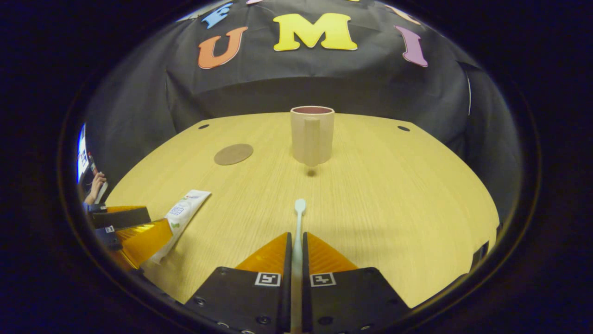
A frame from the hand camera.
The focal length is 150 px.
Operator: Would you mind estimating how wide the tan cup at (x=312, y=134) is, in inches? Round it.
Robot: 3 in
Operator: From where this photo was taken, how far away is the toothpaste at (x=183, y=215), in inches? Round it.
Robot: 6 in
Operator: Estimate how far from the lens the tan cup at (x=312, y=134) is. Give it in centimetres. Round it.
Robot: 19 cm
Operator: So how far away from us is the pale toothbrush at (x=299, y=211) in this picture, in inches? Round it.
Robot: 7 in
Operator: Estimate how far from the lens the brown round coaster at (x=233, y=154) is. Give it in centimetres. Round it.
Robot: 31 cm
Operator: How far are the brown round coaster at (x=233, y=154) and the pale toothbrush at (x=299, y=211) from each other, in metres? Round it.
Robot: 0.22 m
